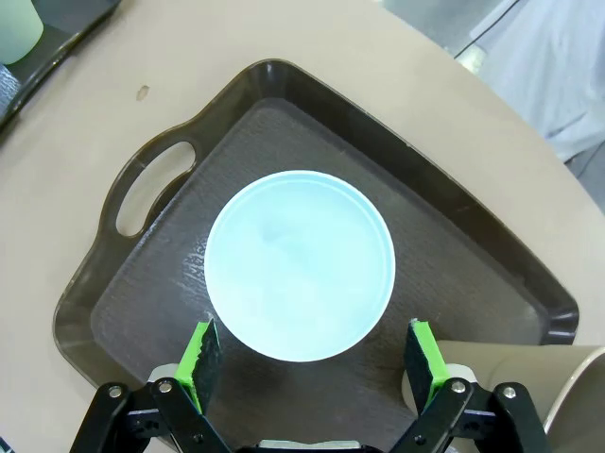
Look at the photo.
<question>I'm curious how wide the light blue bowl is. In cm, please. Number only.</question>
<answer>11.1</answer>
